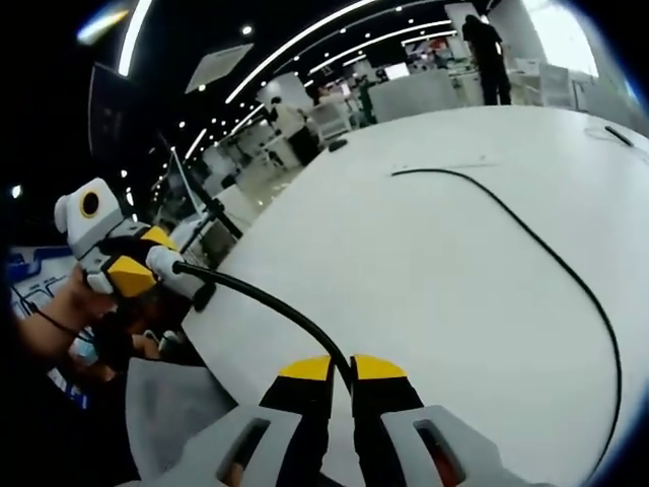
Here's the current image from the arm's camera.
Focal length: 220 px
> Which is closer to where the photo was taken from, the surface at (276, 117) or the surface at (279, 188)?
the surface at (276, 117)
> Please estimate how far the surface at (414, 91) lies from the surface at (279, 188). (in metres)
about 3.36m
> What is the direct line distance between the surface at (276, 117) and the surface at (289, 157)? (in metres)
about 1.10m
